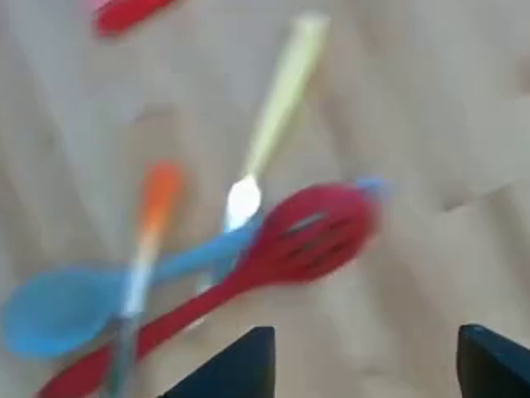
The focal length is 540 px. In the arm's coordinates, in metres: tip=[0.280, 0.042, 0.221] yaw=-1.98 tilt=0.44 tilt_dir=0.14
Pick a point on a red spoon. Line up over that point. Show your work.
Red spoon: at (313, 234)
Where the gripper would land: (435, 298)
Offset right in the picture ~ -0.070 m
Offset up in the picture ~ 0.038 m
Picture right, in the arm's axes = (cos(yaw), sin(yaw)) = (cos(-1.98), sin(-1.98)) = (-0.398, -0.917)
Picture up, in the arm's axes = (-sin(yaw), cos(yaw)) = (0.917, -0.398)
Move = offset right * picture right + offset up * picture up = -0.070 * (-0.398, -0.917) + 0.038 * (0.917, -0.398) = (0.063, 0.049) m
New position = tip + move = (0.280, 0.042) + (0.063, 0.049) = (0.343, 0.091) m
Length of the move = sqrt(0.063**2 + 0.049**2) = 0.080 m
Lined up before the move (within 0.02 m)? 0.080 >= 0.02, so no
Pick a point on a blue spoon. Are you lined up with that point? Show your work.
Blue spoon: at (55, 314)
Where the gripper would land: (435, 298)
Offset right in the picture ~ -0.253 m
Offset up in the picture ~ -0.013 m
Picture right, in the arm's axes = (cos(yaw), sin(yaw)) = (cos(-1.98), sin(-1.98)) = (-0.398, -0.917)
Picture up, in the arm's axes = (-sin(yaw), cos(yaw)) = (0.917, -0.398)
Move = offset right * picture right + offset up * picture up = -0.253 * (-0.398, -0.917) + (-0.013) * (0.917, -0.398) = (0.089, 0.237) m
New position = tip + move = (0.280, 0.042) + (0.089, 0.237) = (0.369, 0.279) m
Length of the move = sqrt(0.089**2 + 0.237**2) = 0.253 m
Lined up (within 0.02 m)? 0.253 >= 0.02, so no
